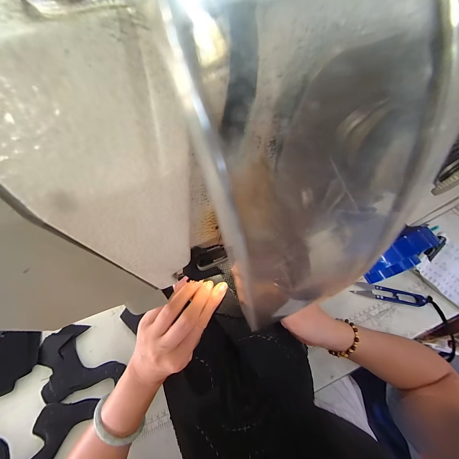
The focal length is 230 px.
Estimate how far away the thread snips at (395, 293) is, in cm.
41.5
